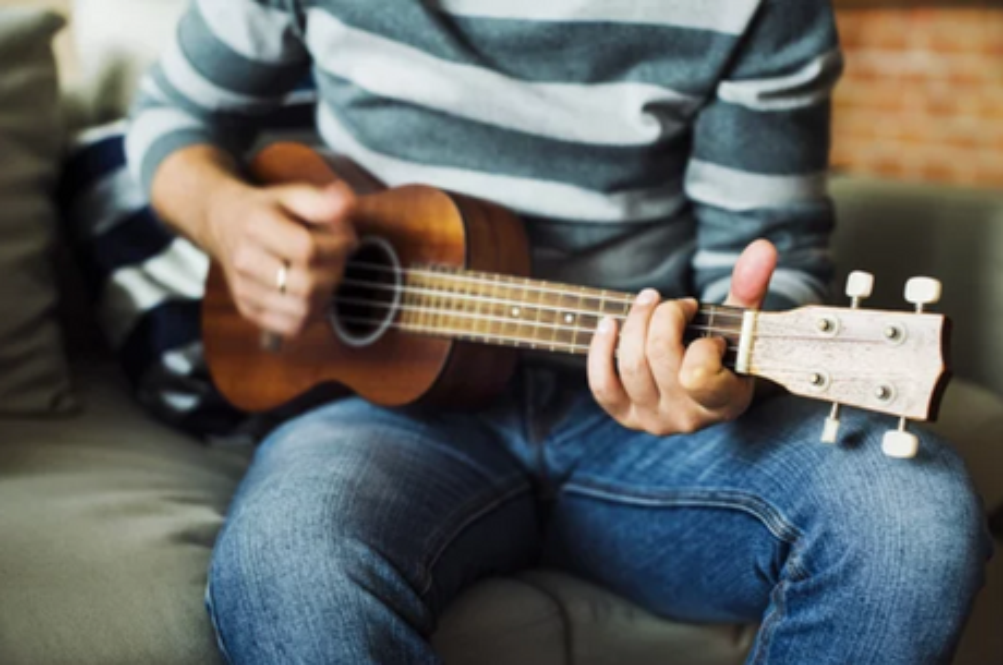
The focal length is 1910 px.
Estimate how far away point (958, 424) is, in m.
1.429
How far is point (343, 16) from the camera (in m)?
1.411
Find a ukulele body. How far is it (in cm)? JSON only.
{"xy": [369, 345], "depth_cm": 137.8}
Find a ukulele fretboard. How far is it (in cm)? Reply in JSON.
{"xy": [502, 306], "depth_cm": 129.6}
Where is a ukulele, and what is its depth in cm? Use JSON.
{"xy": [485, 315], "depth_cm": 130.9}
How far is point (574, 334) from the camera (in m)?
1.247
